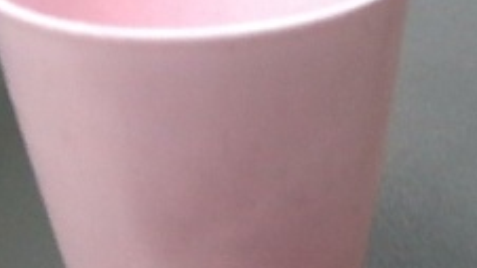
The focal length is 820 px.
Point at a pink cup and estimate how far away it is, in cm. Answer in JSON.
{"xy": [199, 51], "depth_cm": 11.2}
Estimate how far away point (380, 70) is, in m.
0.135
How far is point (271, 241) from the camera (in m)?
0.136
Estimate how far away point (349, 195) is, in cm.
14.3
